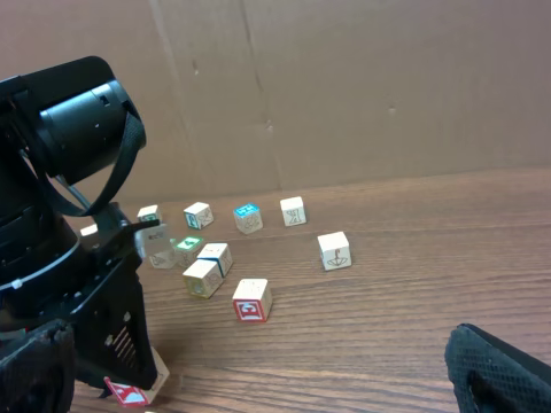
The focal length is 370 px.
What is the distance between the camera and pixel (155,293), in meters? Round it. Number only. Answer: 0.45
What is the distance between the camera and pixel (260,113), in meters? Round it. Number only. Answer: 0.61
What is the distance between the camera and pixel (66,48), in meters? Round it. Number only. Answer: 0.63
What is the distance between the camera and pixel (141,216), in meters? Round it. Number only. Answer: 0.60
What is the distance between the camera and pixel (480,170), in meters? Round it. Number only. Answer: 0.57
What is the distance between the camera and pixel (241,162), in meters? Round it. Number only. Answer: 0.65
